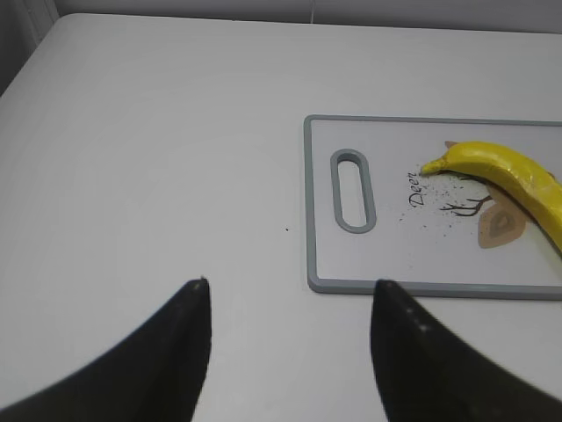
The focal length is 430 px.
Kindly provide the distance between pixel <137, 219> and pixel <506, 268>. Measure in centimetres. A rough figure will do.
34 cm

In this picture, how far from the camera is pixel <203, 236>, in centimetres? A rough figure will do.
40 cm

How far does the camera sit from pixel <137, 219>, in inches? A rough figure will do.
16 in

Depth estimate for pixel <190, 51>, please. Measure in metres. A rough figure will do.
0.60 m

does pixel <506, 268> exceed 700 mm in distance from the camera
nope

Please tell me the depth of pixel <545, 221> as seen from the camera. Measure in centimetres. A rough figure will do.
40 cm

